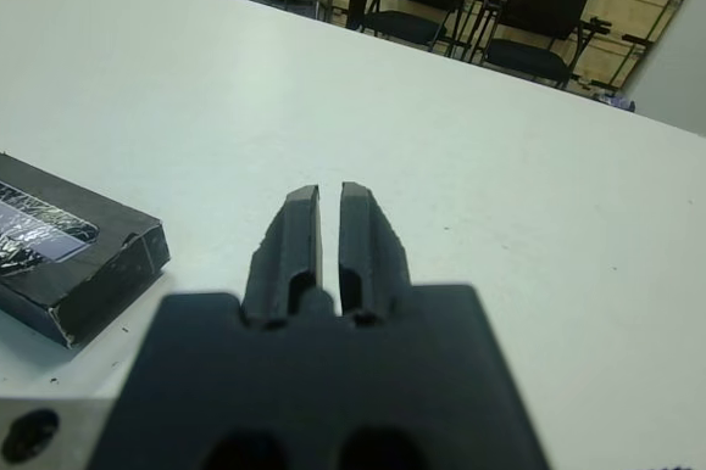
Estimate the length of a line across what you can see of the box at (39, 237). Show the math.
True size ~ 6.5 cm
Edges: (8, 312), (64, 180)
Size in pixels = sqrt((64 - 8)**2 + (312 - 180)**2) = 143 px
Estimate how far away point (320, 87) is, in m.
0.397
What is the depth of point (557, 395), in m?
0.163
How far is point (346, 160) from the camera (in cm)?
29.0
